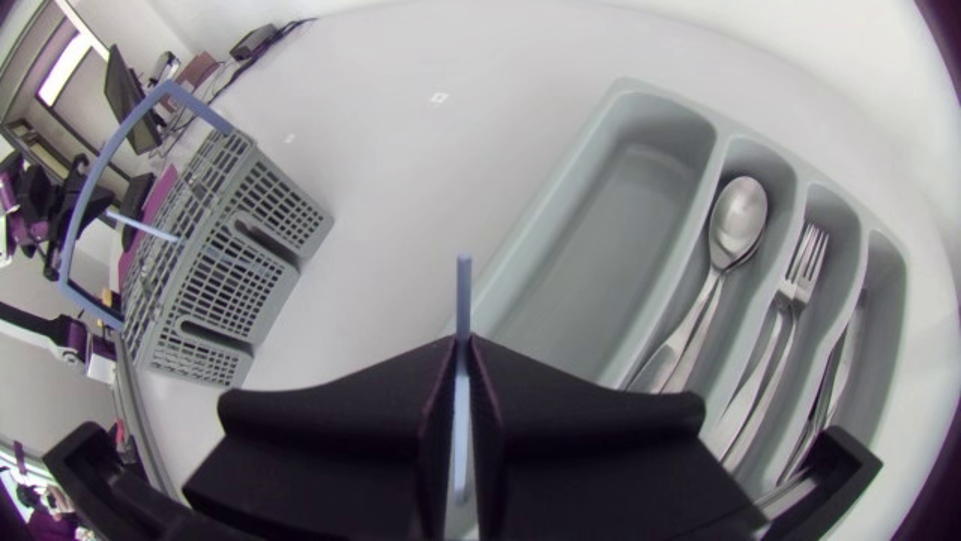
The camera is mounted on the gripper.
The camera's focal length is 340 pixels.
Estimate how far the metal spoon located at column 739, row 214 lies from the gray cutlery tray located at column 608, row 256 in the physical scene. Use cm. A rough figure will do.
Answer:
The vector from the gray cutlery tray located at column 608, row 256 to the metal spoon located at column 739, row 214 has a length of 10 cm.
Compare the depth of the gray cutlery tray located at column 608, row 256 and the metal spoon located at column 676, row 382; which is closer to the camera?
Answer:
Of the gray cutlery tray located at column 608, row 256 and the metal spoon located at column 676, row 382, the camera is closer to the metal spoon.
